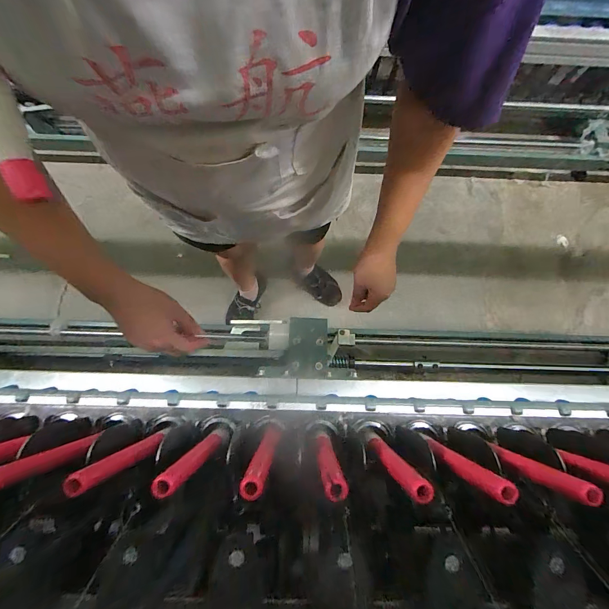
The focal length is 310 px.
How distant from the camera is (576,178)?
56.33 inches

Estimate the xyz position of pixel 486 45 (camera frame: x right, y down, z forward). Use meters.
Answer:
(0.137, -0.195, 0.236)

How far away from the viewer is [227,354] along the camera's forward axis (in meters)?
0.92

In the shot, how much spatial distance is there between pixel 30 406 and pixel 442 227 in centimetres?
137.9

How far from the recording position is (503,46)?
9.27 inches

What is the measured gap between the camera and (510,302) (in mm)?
1299

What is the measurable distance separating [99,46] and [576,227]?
183.0 centimetres

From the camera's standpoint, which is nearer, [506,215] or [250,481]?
[250,481]

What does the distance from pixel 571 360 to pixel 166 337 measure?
151.0 cm

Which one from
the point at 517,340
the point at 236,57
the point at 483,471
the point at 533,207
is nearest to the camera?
the point at 236,57

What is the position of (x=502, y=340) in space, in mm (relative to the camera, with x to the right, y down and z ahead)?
(815, 147, 1288)

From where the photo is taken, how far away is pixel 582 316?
1305mm

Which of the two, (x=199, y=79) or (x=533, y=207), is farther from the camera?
(x=533, y=207)

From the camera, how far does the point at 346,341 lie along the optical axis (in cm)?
85.1

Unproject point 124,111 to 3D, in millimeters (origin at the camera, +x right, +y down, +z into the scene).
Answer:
(-120, -129, 209)

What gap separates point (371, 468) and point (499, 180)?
4.866 feet

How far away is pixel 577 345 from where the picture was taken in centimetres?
125.7

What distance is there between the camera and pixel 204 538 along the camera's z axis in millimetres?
410

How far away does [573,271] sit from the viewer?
4.426 ft

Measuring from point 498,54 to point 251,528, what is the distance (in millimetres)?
592

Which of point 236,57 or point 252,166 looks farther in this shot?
point 252,166

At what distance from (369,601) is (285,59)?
1.829ft

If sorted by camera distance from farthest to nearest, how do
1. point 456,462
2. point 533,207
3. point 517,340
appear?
1. point 533,207
2. point 517,340
3. point 456,462
